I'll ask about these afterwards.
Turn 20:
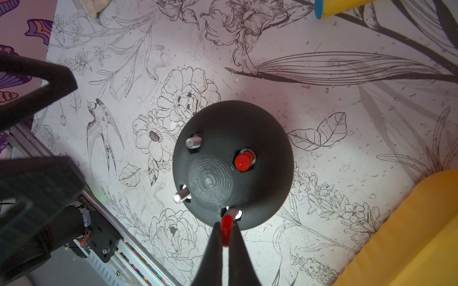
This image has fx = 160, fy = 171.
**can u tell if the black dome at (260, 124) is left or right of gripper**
Right.

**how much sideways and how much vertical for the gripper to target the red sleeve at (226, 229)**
0 millimeters to the right, then 4 millimeters up.

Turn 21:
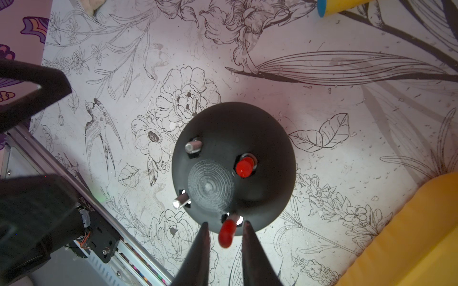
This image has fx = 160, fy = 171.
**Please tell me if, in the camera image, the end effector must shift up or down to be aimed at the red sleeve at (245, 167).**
Up.

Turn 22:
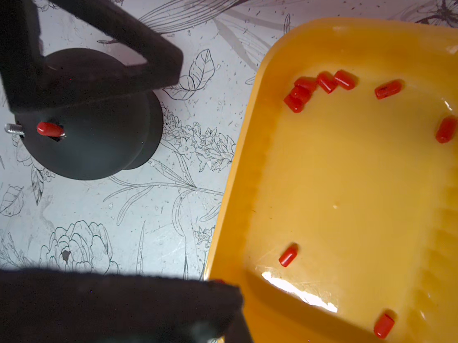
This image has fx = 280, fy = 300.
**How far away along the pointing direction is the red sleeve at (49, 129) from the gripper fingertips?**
137 millimeters.

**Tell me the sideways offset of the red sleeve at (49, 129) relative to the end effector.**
127 millimeters to the left.

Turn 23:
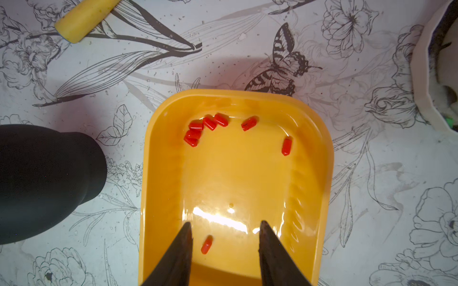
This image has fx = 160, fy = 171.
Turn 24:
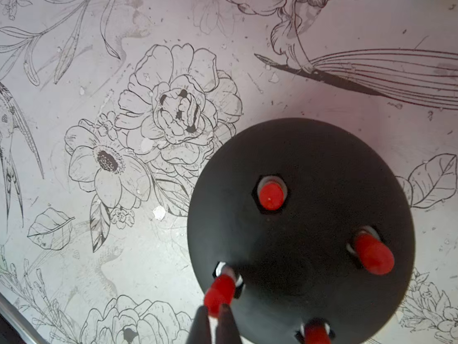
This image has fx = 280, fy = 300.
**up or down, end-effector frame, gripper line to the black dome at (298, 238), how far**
16 millimeters up.

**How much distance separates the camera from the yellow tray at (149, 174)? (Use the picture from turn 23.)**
156 millimeters.

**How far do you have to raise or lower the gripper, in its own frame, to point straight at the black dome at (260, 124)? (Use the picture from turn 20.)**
42 millimeters up.

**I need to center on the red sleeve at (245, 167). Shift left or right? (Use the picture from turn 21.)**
Right.

